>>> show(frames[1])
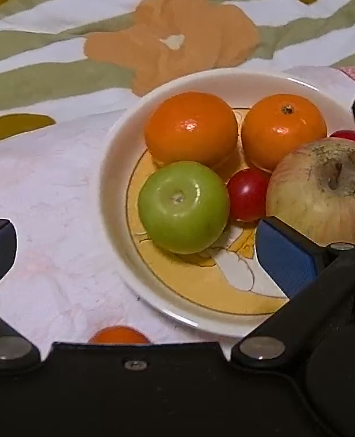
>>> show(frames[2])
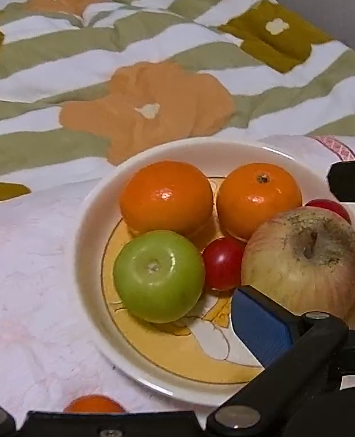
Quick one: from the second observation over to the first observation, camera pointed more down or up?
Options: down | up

down

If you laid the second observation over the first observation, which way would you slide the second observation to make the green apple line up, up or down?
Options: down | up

up

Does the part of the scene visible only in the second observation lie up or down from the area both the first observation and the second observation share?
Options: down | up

up

